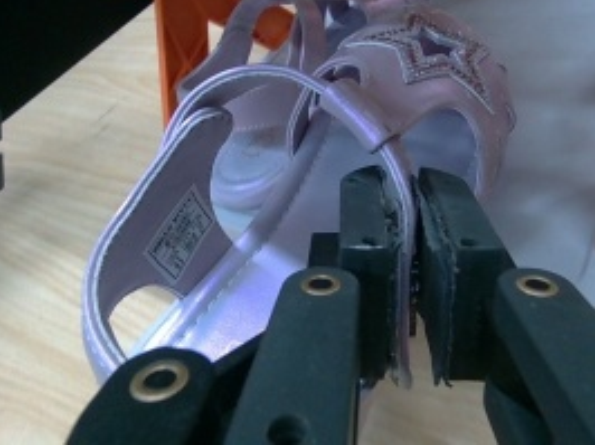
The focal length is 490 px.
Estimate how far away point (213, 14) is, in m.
0.292
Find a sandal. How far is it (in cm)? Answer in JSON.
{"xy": [408, 92], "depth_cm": 13.0}
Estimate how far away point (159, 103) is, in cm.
37.1
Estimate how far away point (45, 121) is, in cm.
42.8
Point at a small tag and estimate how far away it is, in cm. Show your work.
Location: (182, 233)
Endpoints: (159, 270), (201, 201)
Span in the image = sqrt((201 - 159)^2 + (270 - 201)^2) = 81 px
Real span ≈ 2.5 cm
Depth = focal length * real span / span in the image = 490 * 2.5 / 81 = 15.1 cm
